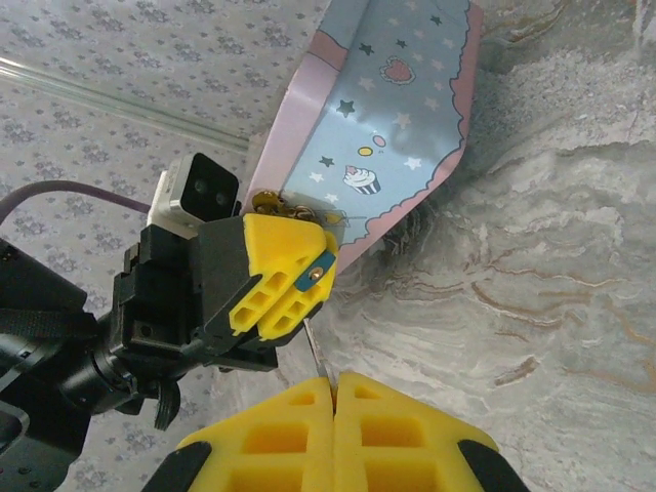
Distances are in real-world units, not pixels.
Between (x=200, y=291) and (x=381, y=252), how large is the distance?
142 millimetres

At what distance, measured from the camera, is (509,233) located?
0.634ft

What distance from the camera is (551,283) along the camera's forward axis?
16.7 cm

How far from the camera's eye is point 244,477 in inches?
2.34

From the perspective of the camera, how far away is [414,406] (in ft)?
0.248

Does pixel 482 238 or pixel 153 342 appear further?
pixel 482 238

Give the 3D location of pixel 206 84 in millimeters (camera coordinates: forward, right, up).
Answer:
(772, -239, 312)

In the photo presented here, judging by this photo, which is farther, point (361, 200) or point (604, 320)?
point (361, 200)

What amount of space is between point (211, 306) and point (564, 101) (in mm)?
185

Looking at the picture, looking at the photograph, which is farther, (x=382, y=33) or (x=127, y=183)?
(x=127, y=183)

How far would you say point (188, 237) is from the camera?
0.233 meters

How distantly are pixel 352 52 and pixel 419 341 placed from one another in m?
0.160

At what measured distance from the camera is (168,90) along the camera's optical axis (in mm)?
803

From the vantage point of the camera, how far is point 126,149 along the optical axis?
819mm

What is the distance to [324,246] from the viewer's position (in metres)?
0.193

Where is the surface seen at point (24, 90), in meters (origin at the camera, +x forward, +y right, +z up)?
(0.762, -0.588, 0.298)
